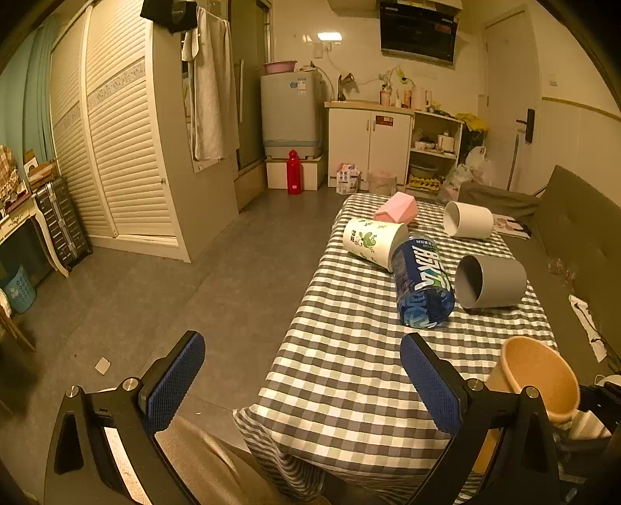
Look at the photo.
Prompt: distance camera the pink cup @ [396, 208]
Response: 39.4 centimetres

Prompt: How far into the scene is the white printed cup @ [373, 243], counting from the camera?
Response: 30.9 centimetres

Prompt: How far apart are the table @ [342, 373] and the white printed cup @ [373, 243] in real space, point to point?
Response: 17.6 centimetres

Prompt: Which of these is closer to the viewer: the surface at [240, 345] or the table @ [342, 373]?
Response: the table @ [342, 373]

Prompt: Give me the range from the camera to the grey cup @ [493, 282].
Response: 21.9 centimetres

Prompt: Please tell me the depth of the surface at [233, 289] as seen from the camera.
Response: 105.1 centimetres

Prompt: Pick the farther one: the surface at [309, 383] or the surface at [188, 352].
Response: the surface at [309, 383]

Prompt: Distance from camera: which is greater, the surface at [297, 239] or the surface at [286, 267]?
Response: the surface at [297, 239]

